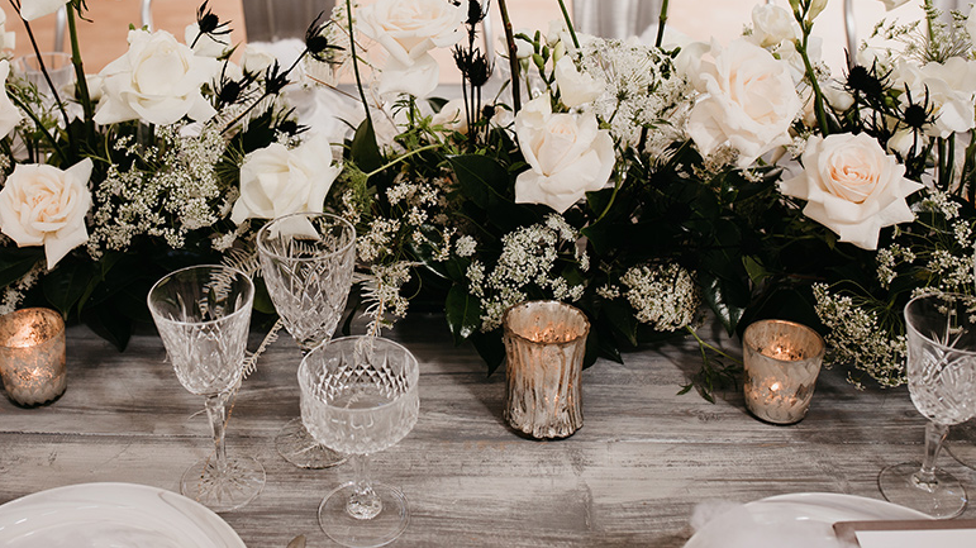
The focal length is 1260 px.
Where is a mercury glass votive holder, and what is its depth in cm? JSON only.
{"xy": [544, 368], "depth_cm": 85.2}
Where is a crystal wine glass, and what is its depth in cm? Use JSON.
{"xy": [308, 300], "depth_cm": 86.3}
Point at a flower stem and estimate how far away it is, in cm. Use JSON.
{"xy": [503, 5], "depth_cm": 87.7}
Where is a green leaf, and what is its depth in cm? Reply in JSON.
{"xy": [0, 270], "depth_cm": 94.2}
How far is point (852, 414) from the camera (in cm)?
89.2
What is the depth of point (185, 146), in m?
0.92
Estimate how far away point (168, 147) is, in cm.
94.4
